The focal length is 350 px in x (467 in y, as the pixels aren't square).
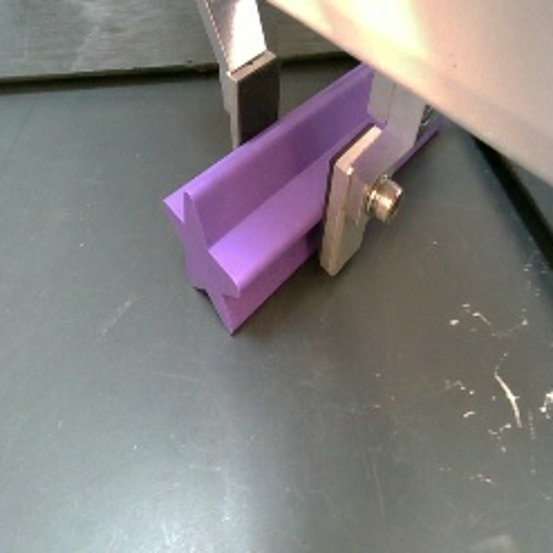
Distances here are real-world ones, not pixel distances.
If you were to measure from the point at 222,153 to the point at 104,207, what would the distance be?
62mm

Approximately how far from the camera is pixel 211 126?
19.7cm

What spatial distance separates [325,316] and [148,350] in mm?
66

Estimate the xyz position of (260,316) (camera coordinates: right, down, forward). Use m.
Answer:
(-0.006, 0.011, 0.133)

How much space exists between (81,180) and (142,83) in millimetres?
74

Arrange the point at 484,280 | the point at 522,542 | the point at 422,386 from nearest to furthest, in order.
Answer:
the point at 522,542 < the point at 422,386 < the point at 484,280

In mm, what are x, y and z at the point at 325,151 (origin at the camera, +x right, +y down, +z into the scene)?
(20, -39, 144)

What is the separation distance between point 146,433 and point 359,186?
3.51 inches

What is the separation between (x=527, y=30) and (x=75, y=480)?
134 mm

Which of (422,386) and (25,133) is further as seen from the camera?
(25,133)

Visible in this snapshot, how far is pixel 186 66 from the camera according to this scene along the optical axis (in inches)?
8.55

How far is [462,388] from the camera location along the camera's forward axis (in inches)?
4.69

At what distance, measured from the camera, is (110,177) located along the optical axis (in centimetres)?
17.4

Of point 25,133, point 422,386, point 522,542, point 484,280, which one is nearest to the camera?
point 522,542

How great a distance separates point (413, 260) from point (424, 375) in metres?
0.04

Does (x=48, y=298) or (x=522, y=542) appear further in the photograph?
(x=48, y=298)

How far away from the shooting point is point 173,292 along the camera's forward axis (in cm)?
13.9

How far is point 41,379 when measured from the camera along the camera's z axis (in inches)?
4.70

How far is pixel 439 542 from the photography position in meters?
0.10

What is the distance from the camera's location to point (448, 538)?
9.7 cm

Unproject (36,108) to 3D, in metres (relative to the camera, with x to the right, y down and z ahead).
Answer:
(-0.143, -0.075, 0.205)

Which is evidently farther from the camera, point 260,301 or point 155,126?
point 155,126

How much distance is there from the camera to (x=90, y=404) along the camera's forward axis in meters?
0.12
